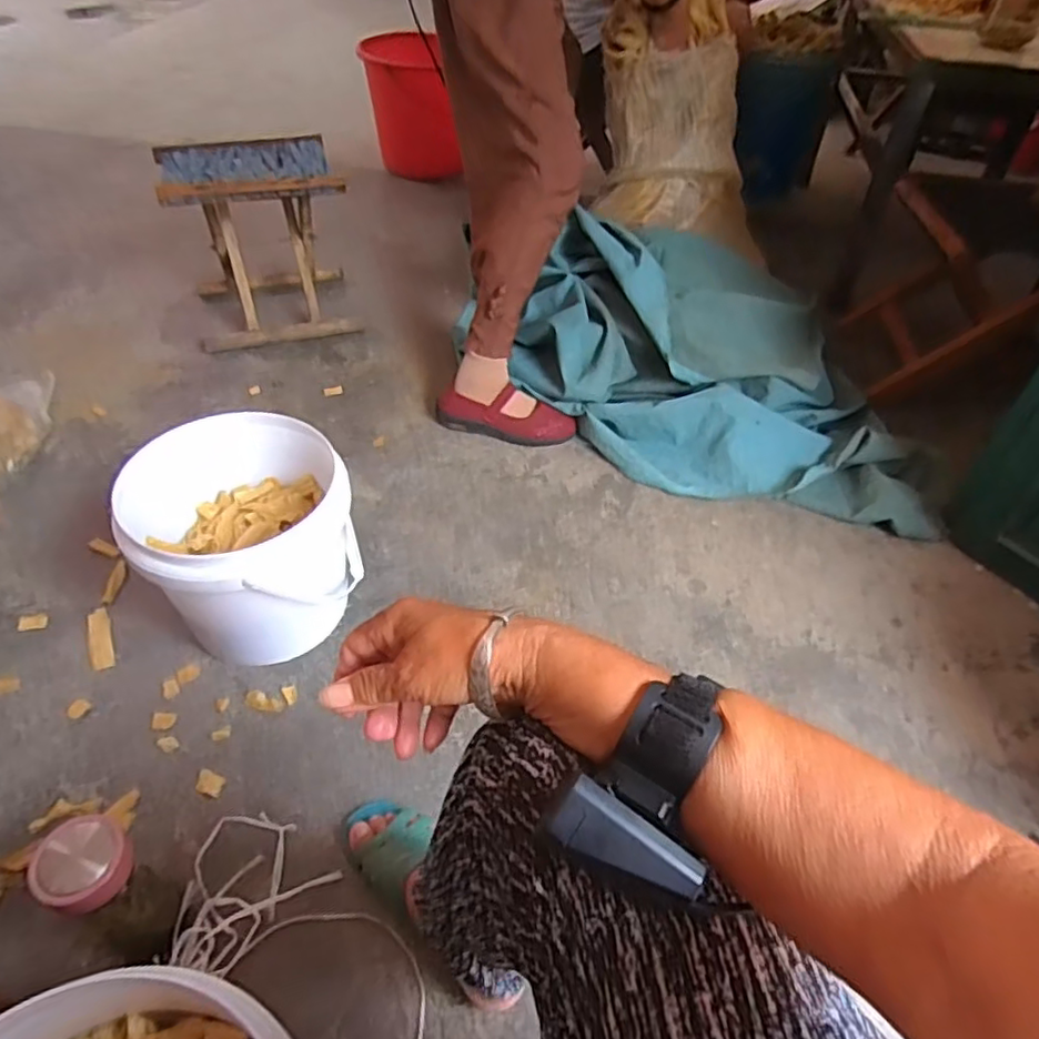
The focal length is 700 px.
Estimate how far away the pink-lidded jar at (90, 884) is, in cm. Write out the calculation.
Opposite edges: (32, 853), (166, 946)
True size ≈ 14.0 cm
Size in the image = √((166 − 32)² + (946 − 853)²) = 163 px
Distance = focal length × true size / size in the image = 700 × 14.0 / 163 = 60.1 cm
